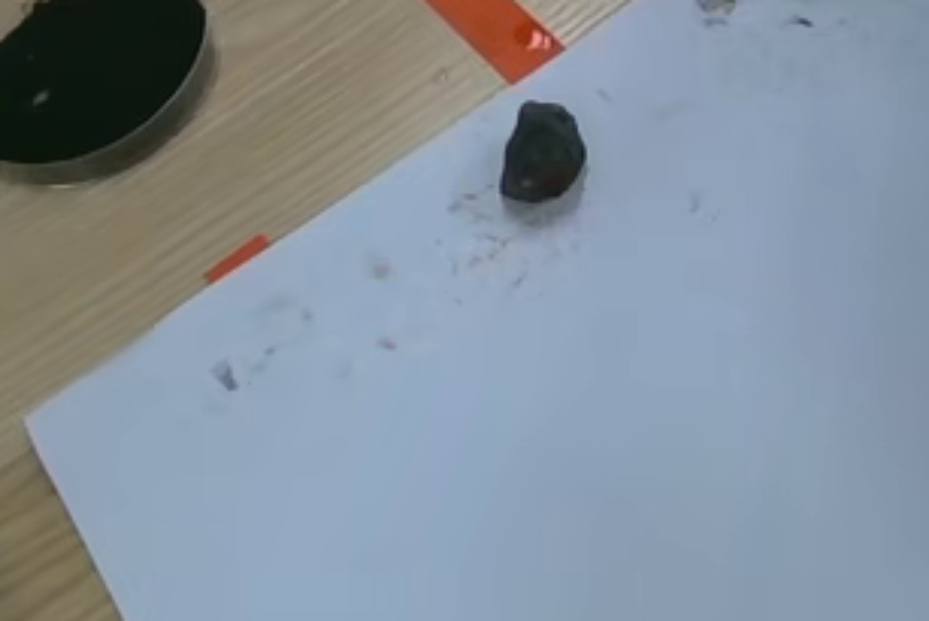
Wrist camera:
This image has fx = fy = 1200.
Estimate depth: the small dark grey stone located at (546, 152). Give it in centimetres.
31.2 centimetres
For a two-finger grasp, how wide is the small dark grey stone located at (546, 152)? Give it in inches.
0.8 inches
